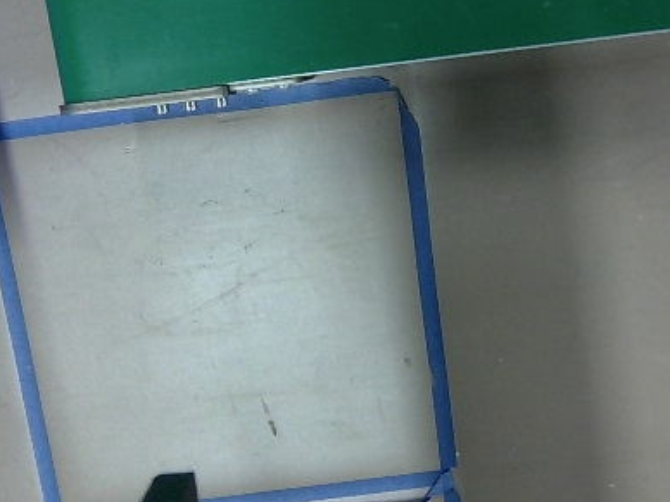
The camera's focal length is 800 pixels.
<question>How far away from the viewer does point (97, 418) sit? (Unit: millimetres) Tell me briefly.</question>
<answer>Point (97, 418) lies at roughly 493 millimetres from the camera.</answer>
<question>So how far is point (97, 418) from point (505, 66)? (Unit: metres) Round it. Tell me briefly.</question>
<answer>Measured in 3D, the distance from point (97, 418) to point (505, 66) is 0.31 metres.</answer>
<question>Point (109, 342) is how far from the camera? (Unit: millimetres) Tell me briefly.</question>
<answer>The distance from the camera to point (109, 342) is 482 millimetres.</answer>
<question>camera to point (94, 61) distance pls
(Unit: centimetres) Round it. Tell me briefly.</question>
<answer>In this image, the depth of point (94, 61) is roughly 38 centimetres.</answer>
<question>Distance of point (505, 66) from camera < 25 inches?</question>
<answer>yes</answer>
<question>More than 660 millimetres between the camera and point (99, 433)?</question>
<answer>no</answer>
